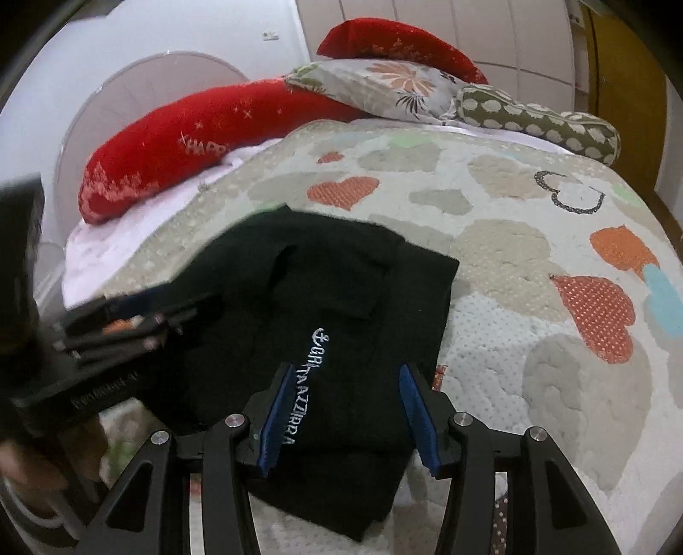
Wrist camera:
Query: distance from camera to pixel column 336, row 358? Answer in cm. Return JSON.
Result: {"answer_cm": 13.1}
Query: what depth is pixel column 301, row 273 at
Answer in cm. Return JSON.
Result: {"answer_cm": 15.6}
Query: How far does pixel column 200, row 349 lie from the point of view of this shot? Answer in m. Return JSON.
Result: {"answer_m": 0.140}
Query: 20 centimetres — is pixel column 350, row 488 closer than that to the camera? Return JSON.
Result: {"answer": true}
